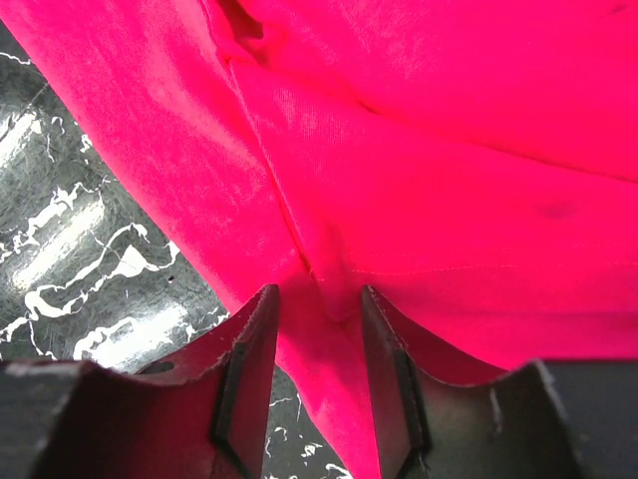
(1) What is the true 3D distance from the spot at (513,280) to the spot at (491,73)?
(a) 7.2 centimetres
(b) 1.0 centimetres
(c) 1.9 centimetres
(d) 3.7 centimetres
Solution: (a)
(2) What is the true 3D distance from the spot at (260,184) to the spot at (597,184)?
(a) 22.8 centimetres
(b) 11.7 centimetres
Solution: (b)
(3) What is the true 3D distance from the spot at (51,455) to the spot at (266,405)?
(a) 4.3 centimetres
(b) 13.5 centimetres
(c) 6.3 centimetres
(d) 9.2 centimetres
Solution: (d)
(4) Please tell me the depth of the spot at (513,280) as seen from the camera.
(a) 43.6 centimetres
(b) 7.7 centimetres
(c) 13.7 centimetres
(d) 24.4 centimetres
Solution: (c)
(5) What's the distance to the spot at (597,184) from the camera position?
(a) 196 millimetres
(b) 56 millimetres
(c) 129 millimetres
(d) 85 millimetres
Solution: (c)
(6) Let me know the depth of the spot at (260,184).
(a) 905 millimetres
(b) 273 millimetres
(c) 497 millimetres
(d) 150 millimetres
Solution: (d)
